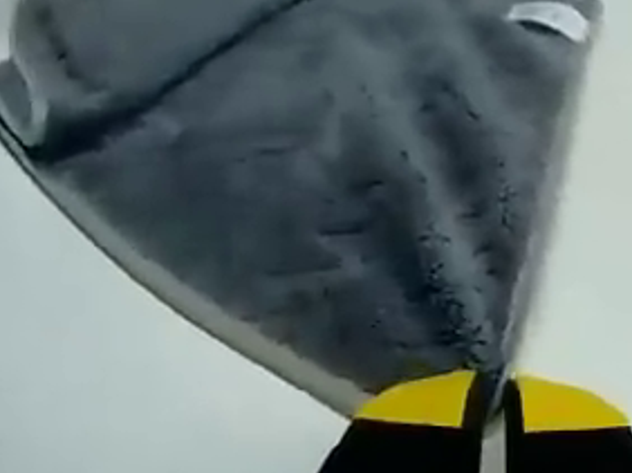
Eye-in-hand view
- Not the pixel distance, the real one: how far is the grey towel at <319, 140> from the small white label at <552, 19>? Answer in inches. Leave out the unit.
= 6.8
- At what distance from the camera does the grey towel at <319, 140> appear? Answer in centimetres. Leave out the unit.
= 18.9
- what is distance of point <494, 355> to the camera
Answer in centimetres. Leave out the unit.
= 12.0
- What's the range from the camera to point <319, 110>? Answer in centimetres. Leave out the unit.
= 20.2
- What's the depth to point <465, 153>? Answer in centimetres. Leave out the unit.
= 17.2
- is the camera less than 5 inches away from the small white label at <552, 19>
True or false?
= false
